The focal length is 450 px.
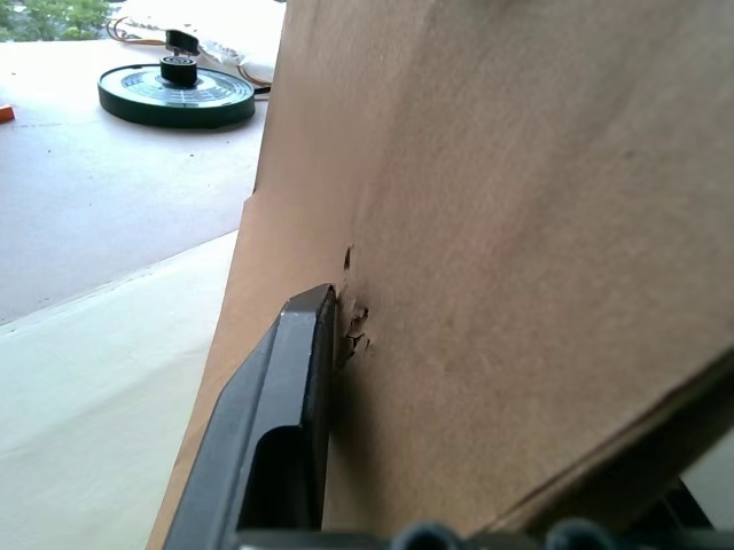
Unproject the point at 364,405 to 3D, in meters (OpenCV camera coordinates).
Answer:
(-0.001, 0.023, 0.082)

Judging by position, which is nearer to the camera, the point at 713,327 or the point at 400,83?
the point at 713,327

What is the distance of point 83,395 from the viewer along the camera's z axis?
0.486 feet

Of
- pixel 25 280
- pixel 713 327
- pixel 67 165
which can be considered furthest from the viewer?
pixel 67 165

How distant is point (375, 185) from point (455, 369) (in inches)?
1.72

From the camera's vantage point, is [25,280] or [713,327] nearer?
[713,327]

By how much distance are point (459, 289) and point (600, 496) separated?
0.038m

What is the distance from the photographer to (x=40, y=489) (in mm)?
121

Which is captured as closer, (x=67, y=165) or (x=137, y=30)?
(x=67, y=165)

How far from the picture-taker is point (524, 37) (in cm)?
6.3

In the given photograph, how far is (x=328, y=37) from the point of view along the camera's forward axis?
134 mm

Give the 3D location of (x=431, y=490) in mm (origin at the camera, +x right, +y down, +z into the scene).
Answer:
(9, 31, 65)

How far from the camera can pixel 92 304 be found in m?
0.183

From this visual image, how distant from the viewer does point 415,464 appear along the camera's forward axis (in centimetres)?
6.8

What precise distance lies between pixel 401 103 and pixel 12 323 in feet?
0.574

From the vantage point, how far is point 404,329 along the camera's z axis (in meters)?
0.075

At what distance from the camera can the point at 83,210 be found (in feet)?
0.790

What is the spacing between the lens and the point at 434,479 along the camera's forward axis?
6.5 cm

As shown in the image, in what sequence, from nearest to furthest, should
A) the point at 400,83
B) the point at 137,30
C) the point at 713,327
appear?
the point at 713,327 < the point at 400,83 < the point at 137,30

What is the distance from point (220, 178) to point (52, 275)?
0.409 ft

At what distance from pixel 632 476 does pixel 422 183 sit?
5.5 cm

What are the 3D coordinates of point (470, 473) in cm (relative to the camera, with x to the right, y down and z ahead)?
(1.4, 2.6, 6.0)
